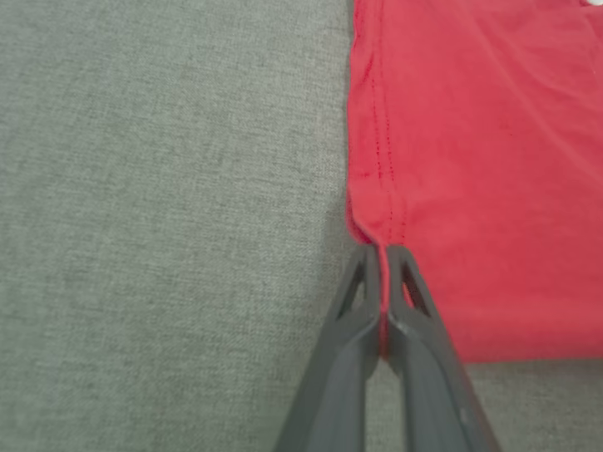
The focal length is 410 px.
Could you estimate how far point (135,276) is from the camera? 0.126 m
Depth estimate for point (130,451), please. 0.106 m
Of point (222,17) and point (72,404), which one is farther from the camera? Point (222,17)
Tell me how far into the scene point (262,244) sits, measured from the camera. 0.135 m
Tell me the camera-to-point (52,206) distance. 0.132 m
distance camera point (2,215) 0.129 m
